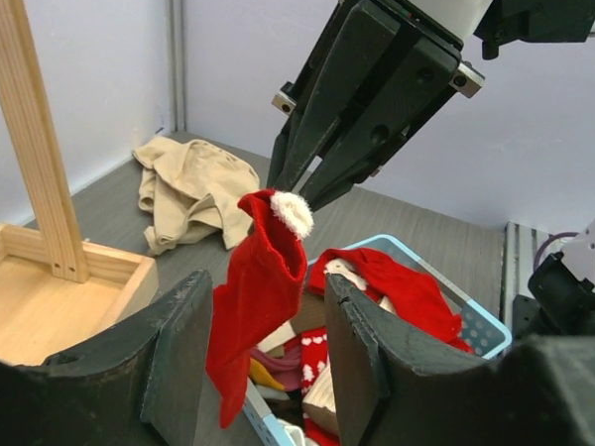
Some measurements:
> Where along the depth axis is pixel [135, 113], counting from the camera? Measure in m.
about 0.842 m
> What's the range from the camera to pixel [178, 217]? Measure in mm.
about 666 mm
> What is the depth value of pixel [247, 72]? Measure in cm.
about 86.0 cm
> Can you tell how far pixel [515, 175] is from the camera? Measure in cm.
about 76.9 cm
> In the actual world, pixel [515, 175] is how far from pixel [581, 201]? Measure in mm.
about 114 mm
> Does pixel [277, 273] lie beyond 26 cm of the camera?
no
